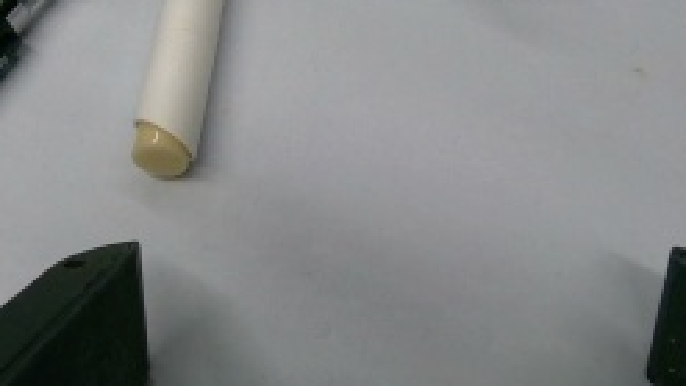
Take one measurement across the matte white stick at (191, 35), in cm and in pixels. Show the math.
Actual size ~ 1.1 cm
Opposite edges: (159, 29), (217, 40)
Size in pixels = sqrt((217 - 159)**2 + (40 - 29)**2) = 59 px
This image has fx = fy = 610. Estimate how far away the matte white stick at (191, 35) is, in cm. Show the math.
Distance from the camera = focal length * actual size / size in pixels = 610 * 1.1 / 59 = 11.4 cm
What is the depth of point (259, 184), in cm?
11.7
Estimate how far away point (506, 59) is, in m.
0.133
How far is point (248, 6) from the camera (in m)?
0.141
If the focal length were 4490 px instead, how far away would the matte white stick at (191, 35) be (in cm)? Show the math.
Distance from the camera = focal length * actual size / size in pixels = 4490 * 1.1 / 59 = 83.7 cm
